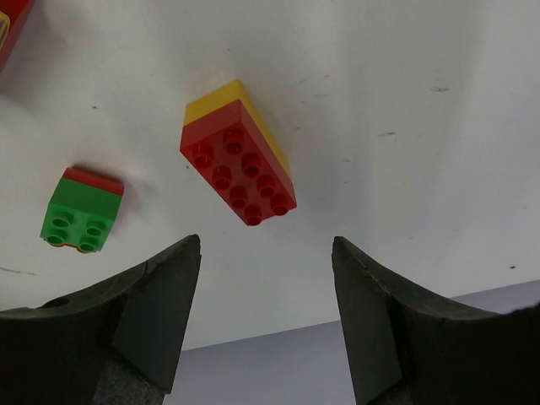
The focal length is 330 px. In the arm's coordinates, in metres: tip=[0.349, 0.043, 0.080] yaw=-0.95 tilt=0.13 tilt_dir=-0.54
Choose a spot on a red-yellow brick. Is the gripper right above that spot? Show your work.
Red-yellow brick: pixel (239, 164)
Where the gripper would land: (260, 196)
Offset right in the picture ≈ -0.009 m
Offset up in the picture ≈ 0.020 m
Picture right, in the arm's axes = (cos(yaw), sin(yaw)) = (cos(-0.95), sin(-0.95)) = (0.582, -0.813)
Picture up, in the arm's axes = (-sin(yaw), cos(yaw)) = (0.813, 0.582)
Move = offset right × picture right + offset up × picture up = -0.009 × (0.582, -0.813) + 0.020 × (0.813, 0.582) = (0.011, 0.019) m
Target = tip + move = (0.349, 0.043) + (0.011, 0.019) = (0.360, 0.062) m
Length of the move = √(0.011² + 0.019²) = 0.022 m
Lined up (within 0.02 m)? 0.022 ≥ 0.02, so no
